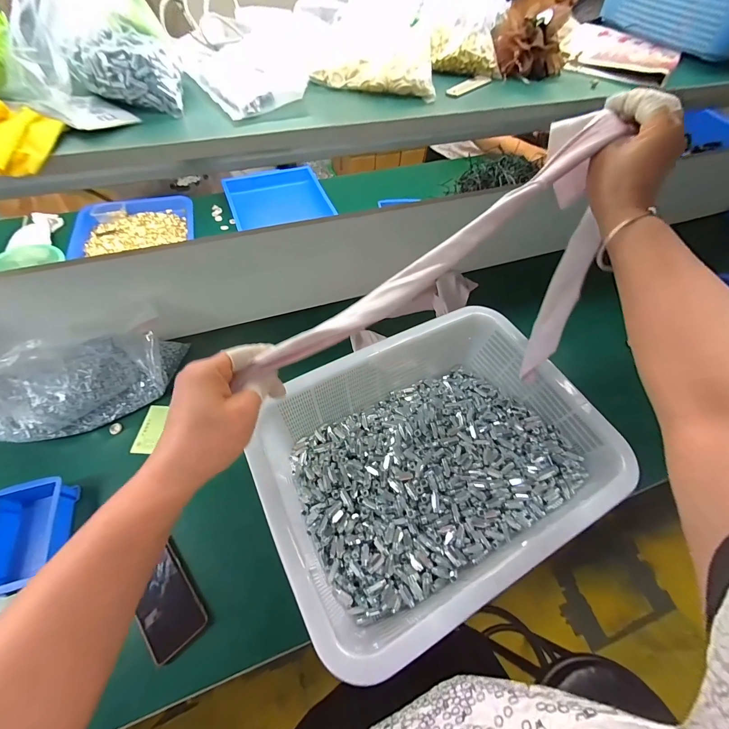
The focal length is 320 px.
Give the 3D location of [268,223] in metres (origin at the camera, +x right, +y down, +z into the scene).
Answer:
(-0.276, -0.407, 0.916)

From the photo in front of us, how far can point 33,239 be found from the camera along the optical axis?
0.84 metres

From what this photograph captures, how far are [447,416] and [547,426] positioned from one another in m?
0.17

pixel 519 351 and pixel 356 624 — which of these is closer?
pixel 356 624

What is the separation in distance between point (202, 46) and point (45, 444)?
0.68 meters

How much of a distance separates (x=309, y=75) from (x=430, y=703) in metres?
0.64

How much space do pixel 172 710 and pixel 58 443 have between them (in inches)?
38.69

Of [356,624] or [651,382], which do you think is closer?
[651,382]

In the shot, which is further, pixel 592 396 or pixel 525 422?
pixel 525 422

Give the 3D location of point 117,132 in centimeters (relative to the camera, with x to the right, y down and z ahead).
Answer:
(-25.5, -24.0, 32.9)

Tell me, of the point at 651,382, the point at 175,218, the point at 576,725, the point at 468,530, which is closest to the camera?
the point at 576,725

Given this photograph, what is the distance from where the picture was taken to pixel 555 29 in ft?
1.42

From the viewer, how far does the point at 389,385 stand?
0.63 meters

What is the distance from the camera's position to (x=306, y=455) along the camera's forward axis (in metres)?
0.54

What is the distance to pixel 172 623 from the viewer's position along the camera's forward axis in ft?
1.55

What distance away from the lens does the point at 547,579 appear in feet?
3.82

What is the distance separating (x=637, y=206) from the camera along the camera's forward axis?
0.30 metres

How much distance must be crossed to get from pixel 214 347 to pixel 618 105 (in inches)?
31.39

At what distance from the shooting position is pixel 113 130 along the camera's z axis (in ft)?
1.07

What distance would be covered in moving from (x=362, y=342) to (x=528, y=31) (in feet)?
1.83

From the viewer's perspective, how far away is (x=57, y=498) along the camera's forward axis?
1.661 ft

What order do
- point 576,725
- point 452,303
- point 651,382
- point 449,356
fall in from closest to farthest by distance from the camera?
point 576,725
point 651,382
point 449,356
point 452,303

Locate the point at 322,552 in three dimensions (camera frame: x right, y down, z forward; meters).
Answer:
(-0.059, 0.263, 0.444)
